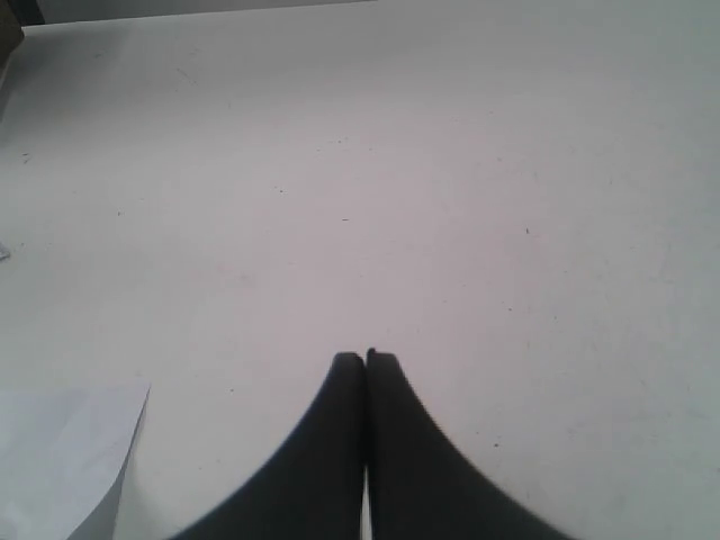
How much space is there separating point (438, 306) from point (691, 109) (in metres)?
0.30

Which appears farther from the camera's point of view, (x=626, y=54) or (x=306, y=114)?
(x=626, y=54)

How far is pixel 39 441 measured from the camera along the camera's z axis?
0.25 metres

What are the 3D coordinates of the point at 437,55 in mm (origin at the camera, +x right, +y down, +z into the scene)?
(77, -183, 539)

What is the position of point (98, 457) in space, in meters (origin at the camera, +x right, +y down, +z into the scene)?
(-0.113, 0.093, 0.244)

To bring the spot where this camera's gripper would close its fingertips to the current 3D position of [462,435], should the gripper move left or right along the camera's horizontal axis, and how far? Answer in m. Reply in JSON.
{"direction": "right", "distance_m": 0.044}

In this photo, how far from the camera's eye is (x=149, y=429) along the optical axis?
25.3cm

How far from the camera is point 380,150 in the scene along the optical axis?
1.367 feet

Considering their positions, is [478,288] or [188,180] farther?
[188,180]

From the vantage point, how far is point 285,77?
51.6 centimetres

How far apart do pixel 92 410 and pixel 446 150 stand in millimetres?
285

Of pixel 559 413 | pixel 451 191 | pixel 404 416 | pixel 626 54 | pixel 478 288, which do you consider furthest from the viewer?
pixel 626 54

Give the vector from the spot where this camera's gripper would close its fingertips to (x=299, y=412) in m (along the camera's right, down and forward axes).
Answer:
(-0.028, 0.045, 0.135)

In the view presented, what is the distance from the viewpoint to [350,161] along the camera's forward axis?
15.99 inches

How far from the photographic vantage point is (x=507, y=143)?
417mm

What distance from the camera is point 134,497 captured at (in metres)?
0.23

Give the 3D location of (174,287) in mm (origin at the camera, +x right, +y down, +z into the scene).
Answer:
(-104, 24, 316)

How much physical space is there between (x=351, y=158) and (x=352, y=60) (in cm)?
17.2

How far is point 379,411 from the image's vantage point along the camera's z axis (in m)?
0.09

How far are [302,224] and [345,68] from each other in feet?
0.76

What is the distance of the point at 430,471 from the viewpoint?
0.07 meters

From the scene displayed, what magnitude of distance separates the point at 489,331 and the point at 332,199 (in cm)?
14.3

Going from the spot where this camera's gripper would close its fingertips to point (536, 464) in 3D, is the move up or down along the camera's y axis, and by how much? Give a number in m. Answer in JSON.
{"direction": "down", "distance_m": 0.059}

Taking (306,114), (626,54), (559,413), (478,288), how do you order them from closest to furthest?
(559,413)
(478,288)
(306,114)
(626,54)

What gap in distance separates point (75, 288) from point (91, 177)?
0.12 m

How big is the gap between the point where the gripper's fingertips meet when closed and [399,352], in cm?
15.9
